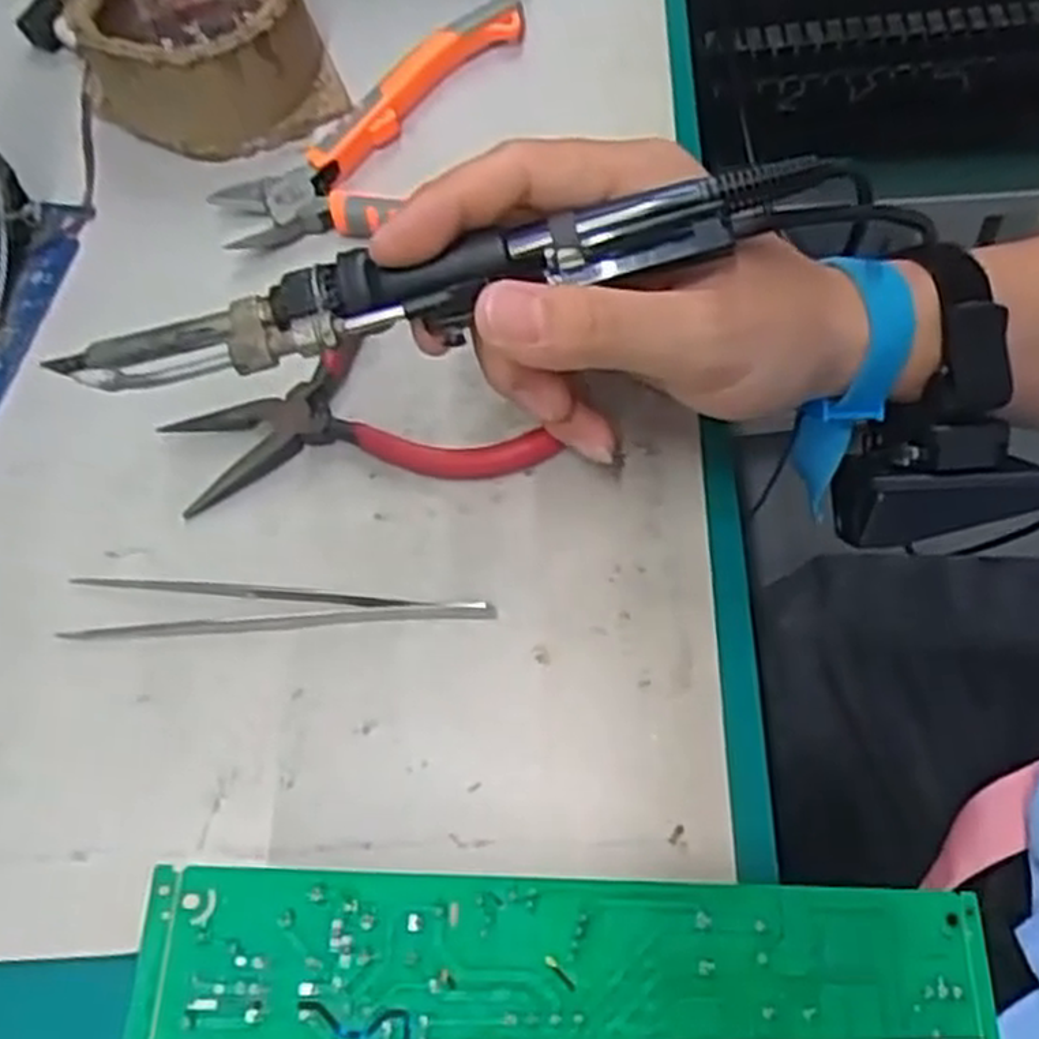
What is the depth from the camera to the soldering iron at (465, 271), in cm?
28.9
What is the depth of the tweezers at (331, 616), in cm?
32.0
